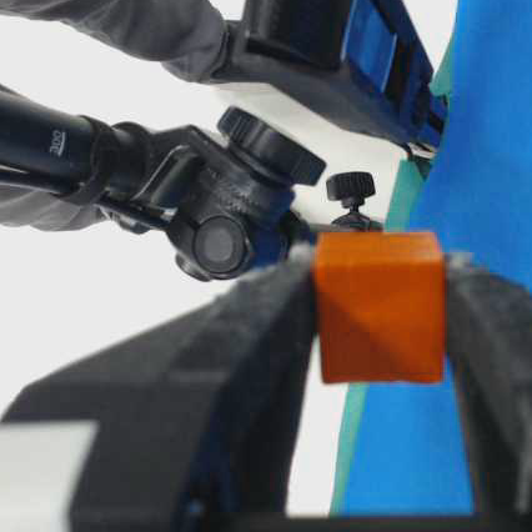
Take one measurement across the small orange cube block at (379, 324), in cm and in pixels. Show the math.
Actual size ≈ 2.9 cm
Opposite edges: (379, 232), (379, 380)
Size in pixels = 380 − 232 = 148 px
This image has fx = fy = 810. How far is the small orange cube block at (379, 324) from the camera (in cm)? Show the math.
Distance = focal length × actual size ÷ size in pixels = 810 × 2.9 ÷ 148 = 15.9 cm
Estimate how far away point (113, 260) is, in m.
0.620
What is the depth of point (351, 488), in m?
0.436
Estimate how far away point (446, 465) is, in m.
0.423
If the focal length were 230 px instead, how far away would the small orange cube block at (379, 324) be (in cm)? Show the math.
Distance = focal length × actual size ÷ size in pixels = 230 × 2.9 ÷ 148 = 4.5 cm
